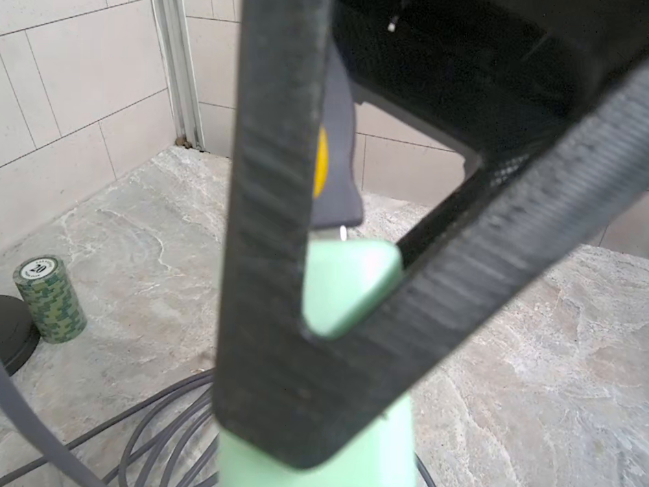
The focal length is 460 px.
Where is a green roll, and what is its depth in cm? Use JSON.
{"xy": [44, 286], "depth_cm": 38.2}
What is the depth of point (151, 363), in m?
0.40
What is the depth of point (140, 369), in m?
0.39
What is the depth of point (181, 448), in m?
0.34
